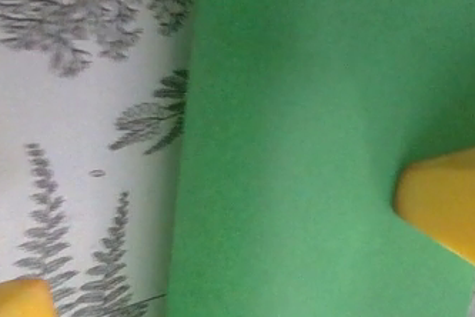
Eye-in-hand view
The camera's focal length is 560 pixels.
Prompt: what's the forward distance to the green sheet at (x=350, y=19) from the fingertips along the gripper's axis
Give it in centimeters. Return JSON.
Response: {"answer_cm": 6.0}

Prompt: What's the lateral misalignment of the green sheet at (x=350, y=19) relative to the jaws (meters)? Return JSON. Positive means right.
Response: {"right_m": 0.016}

